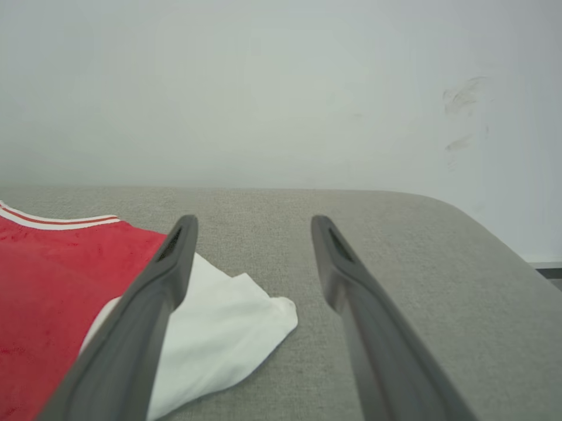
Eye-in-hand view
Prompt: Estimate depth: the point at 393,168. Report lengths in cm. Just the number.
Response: 58.3

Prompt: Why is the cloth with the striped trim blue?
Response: The cloth with the striped trim is red, not blue.

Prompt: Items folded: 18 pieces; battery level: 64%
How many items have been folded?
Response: 18 pieces

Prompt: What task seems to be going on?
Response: The gripper seems to be handling or folding cloth on a table.

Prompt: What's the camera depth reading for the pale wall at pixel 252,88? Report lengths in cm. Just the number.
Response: 47.9

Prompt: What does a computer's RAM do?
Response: Temporarily holds data in use

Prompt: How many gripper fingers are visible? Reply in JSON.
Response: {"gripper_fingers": 2}

